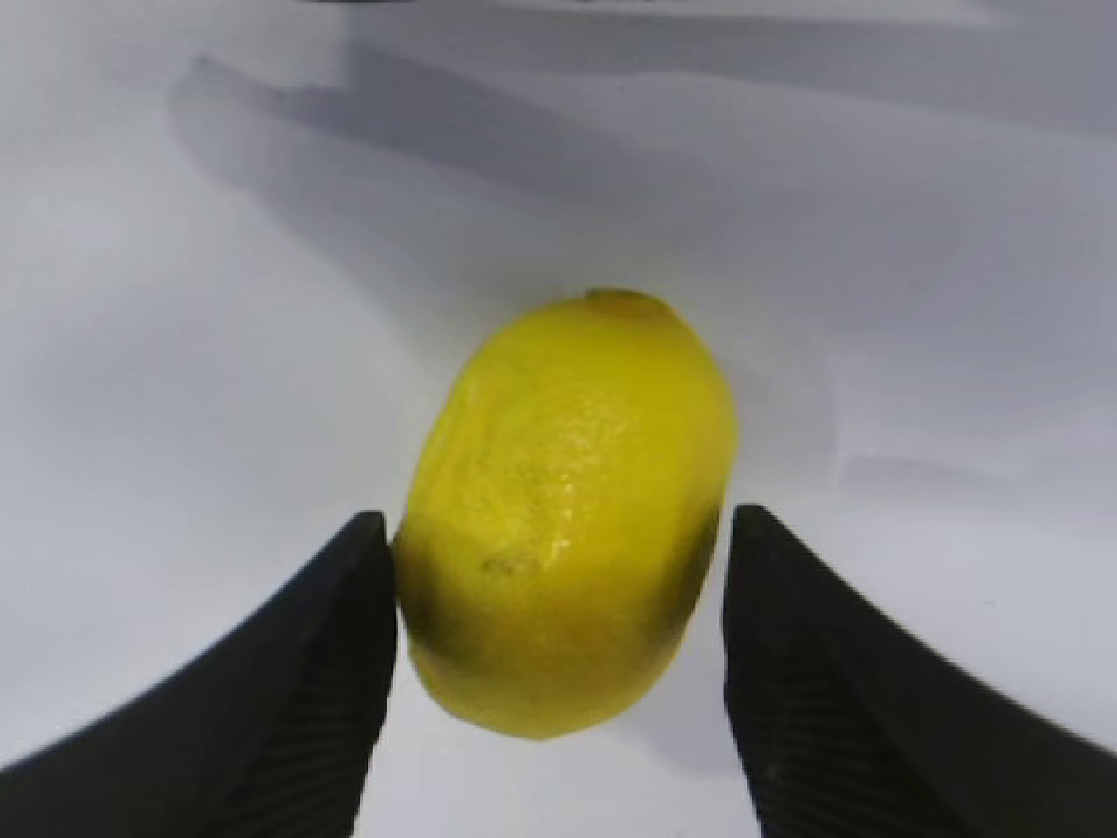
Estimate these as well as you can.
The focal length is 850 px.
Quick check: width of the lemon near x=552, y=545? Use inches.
1.8 in.
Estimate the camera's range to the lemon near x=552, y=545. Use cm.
11.1 cm.
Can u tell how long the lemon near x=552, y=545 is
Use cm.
7.0 cm.
